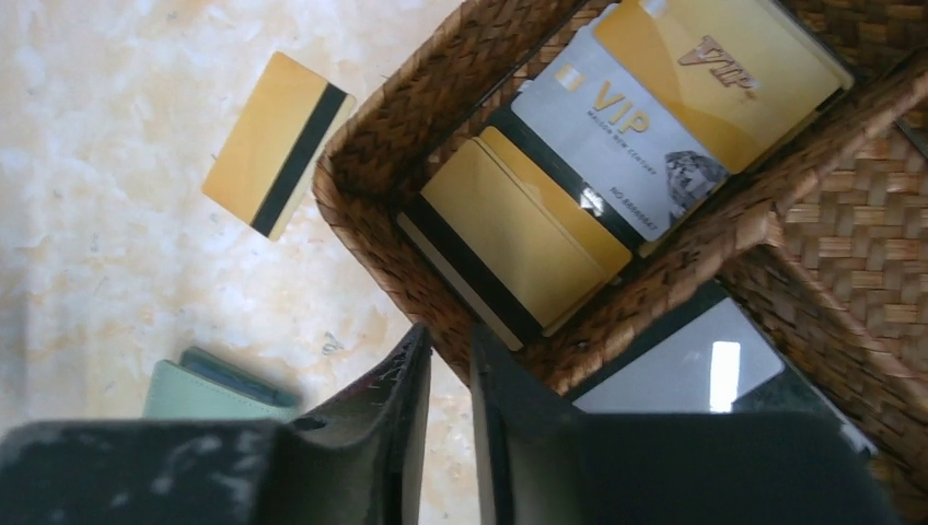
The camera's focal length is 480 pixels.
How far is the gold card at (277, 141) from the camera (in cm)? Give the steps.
True size: about 8.6 cm
Edge pixels: (236, 216), (316, 74)
Size in the image = sqrt((316 - 236)^2 + (216 - 74)^2) = 163 px
Distance from the camera = focal length * true size / size in the image = 480 * 8.6 / 163 = 25.3 cm
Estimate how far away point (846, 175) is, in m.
0.196
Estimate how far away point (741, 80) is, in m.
0.188
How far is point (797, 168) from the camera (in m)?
0.147
